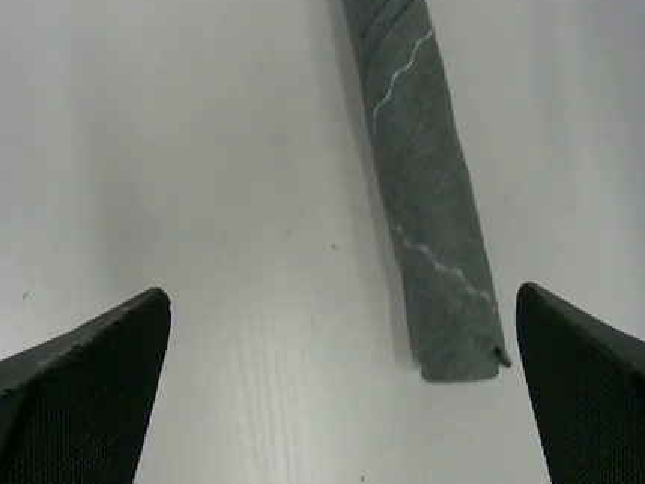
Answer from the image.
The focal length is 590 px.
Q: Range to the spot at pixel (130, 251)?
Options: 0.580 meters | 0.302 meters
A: 0.302 meters
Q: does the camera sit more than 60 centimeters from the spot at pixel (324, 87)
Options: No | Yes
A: No
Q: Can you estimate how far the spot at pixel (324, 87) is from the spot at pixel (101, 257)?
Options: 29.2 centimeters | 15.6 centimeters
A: 15.6 centimeters
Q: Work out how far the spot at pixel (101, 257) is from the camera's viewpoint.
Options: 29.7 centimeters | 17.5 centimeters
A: 29.7 centimeters
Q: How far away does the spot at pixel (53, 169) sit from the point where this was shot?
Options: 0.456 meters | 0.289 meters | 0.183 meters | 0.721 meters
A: 0.289 meters
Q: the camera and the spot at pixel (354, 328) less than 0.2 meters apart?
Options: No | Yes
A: No
